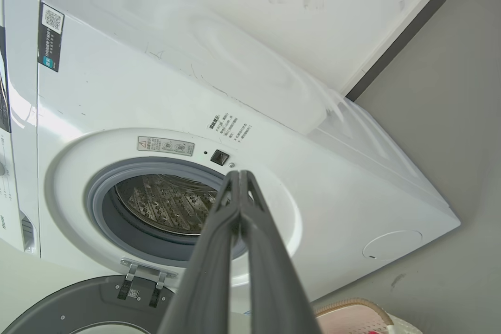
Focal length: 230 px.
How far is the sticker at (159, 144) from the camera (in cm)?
33.3
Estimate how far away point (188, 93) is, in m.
0.263
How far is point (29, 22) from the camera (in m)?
0.223
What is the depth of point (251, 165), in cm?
35.0
